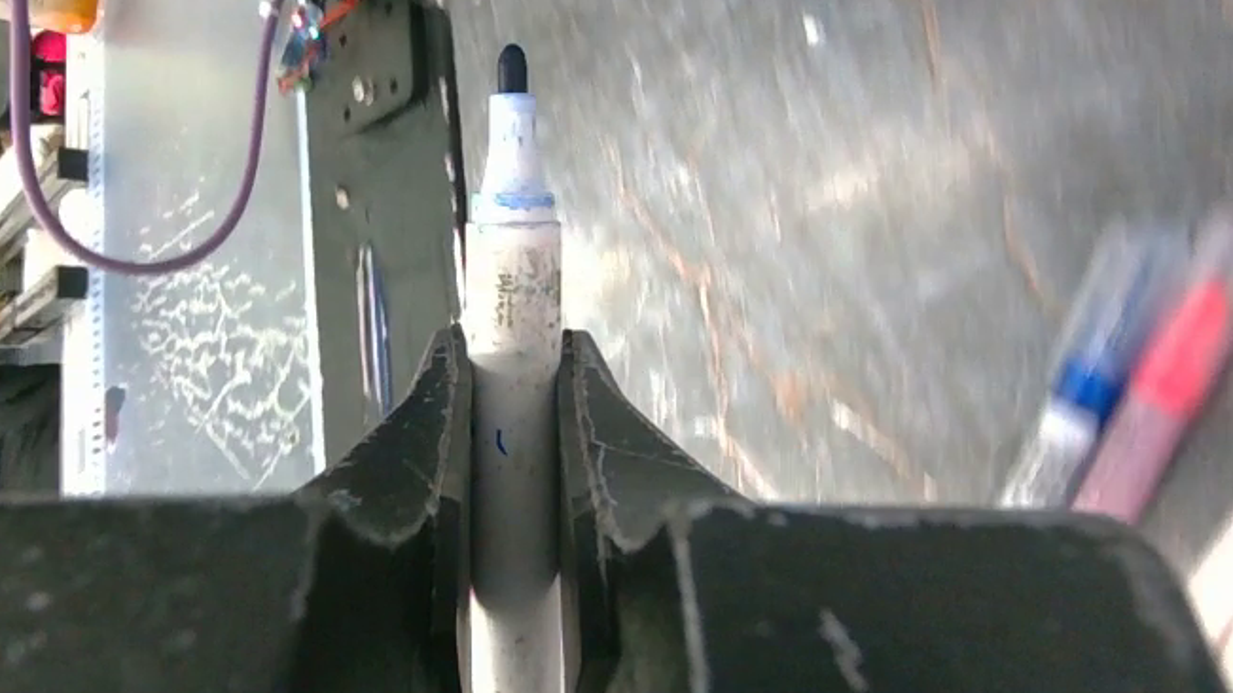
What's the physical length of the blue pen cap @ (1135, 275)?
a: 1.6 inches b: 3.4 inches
a
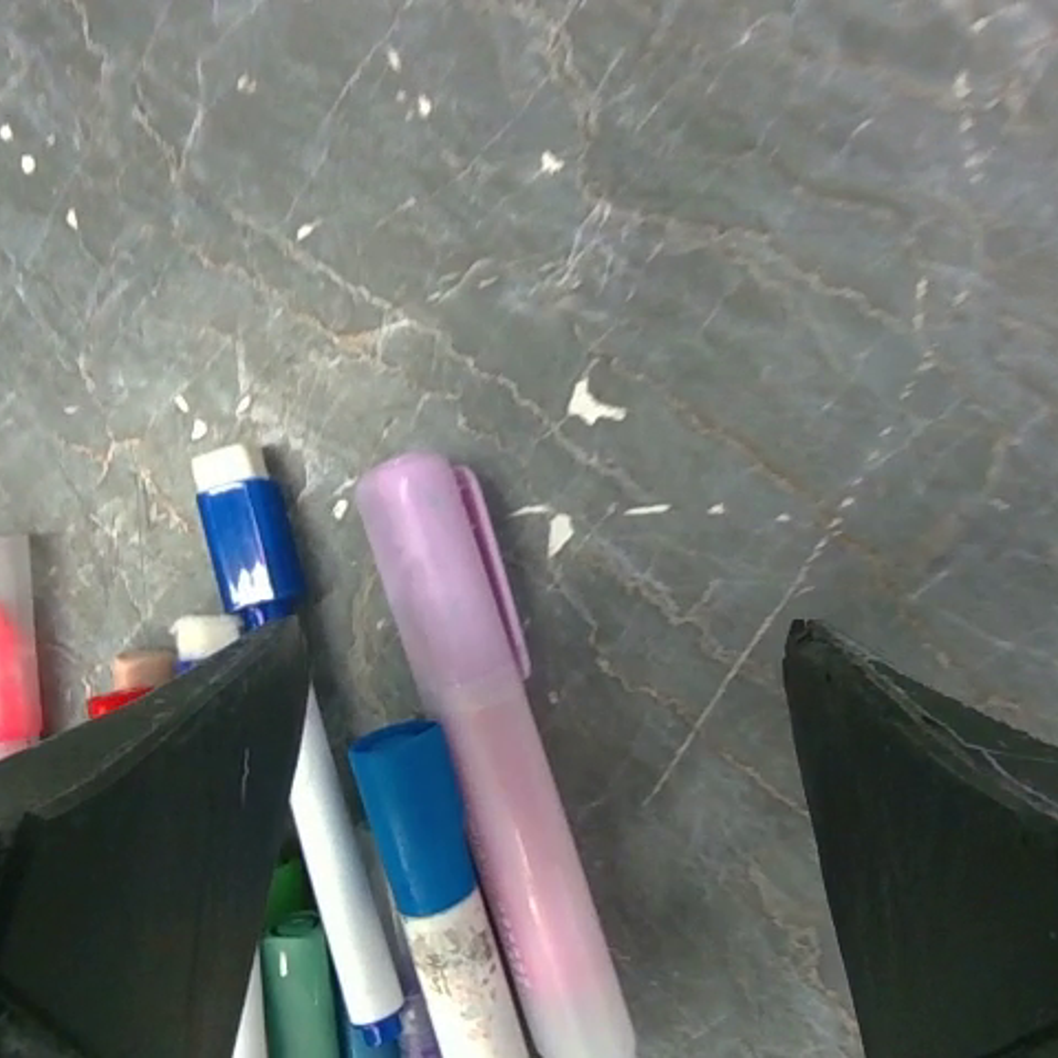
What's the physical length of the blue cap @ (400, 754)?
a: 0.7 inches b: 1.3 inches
b
